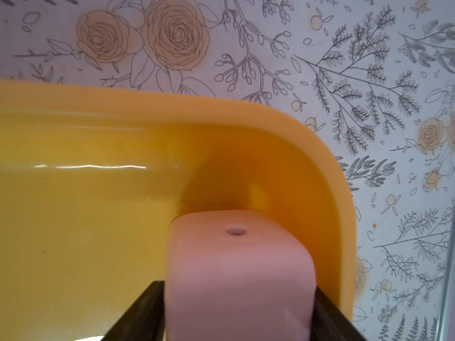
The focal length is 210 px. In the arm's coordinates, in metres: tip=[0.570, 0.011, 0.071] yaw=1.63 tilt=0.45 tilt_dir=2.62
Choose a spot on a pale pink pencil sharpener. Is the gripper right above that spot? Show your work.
Pale pink pencil sharpener: at (237, 278)
Spot straight below the gripper: (230, 295)
Gap right in the image: about -0.005 m (measured parallel to the ground, though from here the point appears right of the landing spot)
Gap up in the image: about 0.022 m
Image right, in the arm's axes = (cos(yaw), sin(yaw)) = (cos(1.63), sin(1.63)) = (-0.059, 0.998)
Image up, in the arm's axes = (-sin(yaw), cos(yaw)) = (-0.998, -0.059)
Move = gap right * image right + gap up * image up = -0.005 * (-0.059, 0.998) + 0.022 * (-0.998, -0.059) = (-0.022, -0.006) m
Target = tip + move = (0.570, 0.011) + (-0.022, -0.006) = (0.548, 0.005) m
Length of the move = sqrt((-0.022)^2 + (-0.006)^2) = 0.023 m
Lined up (within 0.02 m)? 0.023 >= 0.02, so no
